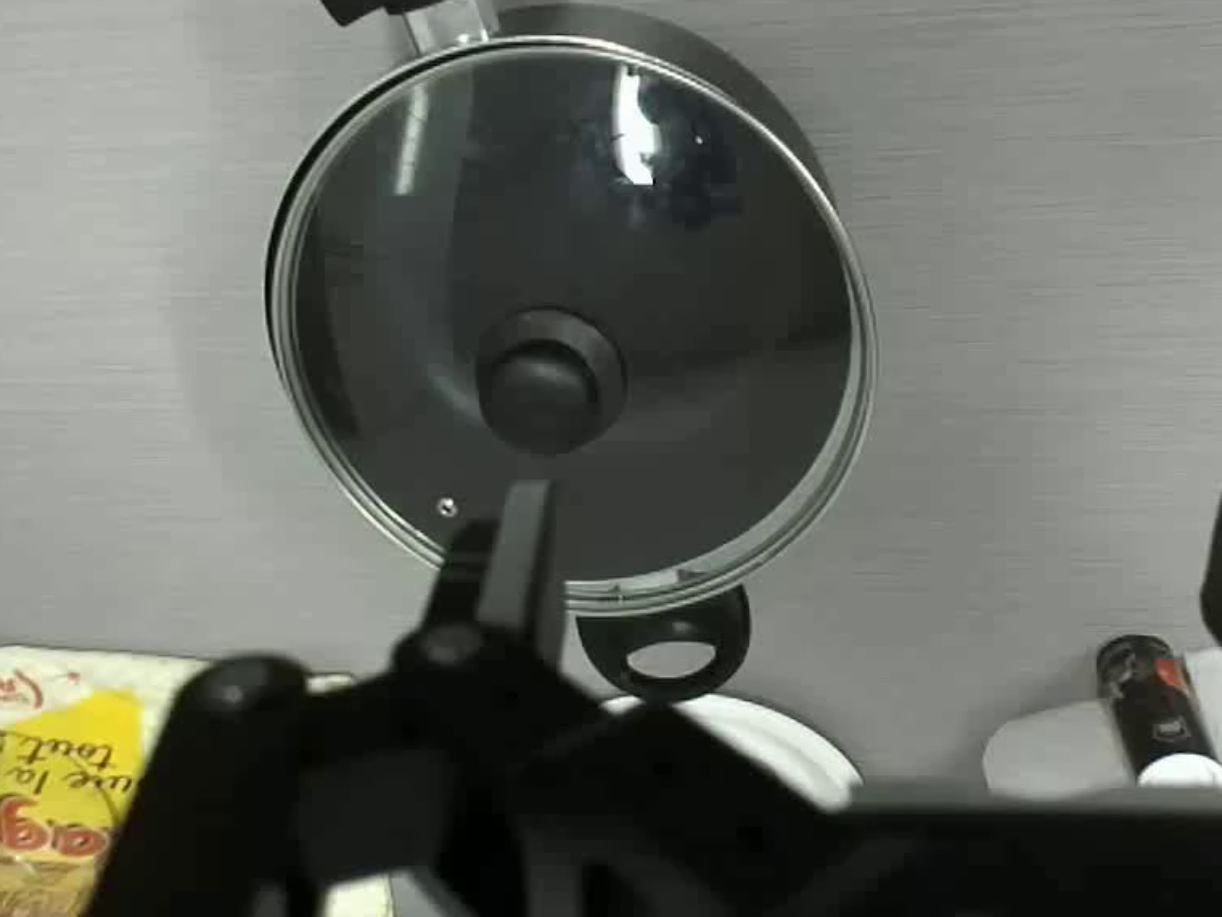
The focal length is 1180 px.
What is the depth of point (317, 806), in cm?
10.5
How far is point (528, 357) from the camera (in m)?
0.428
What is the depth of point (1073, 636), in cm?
65.6
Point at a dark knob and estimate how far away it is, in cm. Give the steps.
Pixel: (549, 367)
Edges: (549, 309), (549, 456)
Size in pixels = 456 − 309 = 147 px
Physical size ≈ 5.4 cm
Distance = focal length × physical size ÷ size in pixels = 1180 × 5.4 ÷ 147 = 43.3 cm
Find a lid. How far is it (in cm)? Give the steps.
Pixel: (569, 303)
Edges: (282, 218), (863, 418)
Size in pixels = √((863 − 282)² + (418 − 218)²) = 614 px
Physical size ≈ 24.4 cm
Distance = focal length × physical size ÷ size in pixels = 1180 × 24.4 ÷ 614 = 46.9 cm
